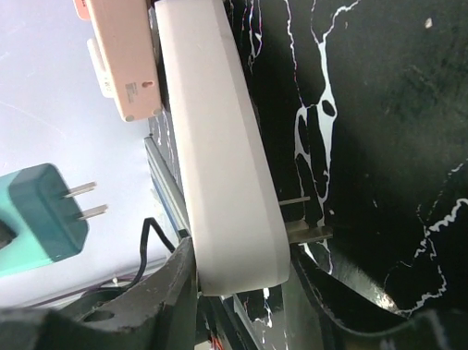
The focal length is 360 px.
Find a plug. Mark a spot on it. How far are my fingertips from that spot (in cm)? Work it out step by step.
Where the fingertips would meet: pixel (243, 246), depth ≈ 14.9 cm
Plug: pixel (31, 199), depth ≈ 15.0 cm
Ahead = object depth - fingertip depth = 15.0 - 14.9 = 0.1 cm
Right of the fingertips ≈ -8.8 cm
Down from the fingertips ≈ -1.9 cm
Total distance = √(ahead² + right² + down²) = √(0.1² + (-8.8)² + (-1.9)²) = 9.0 cm
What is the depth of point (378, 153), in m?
0.102
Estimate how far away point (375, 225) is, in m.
0.112
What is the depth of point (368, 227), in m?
0.116
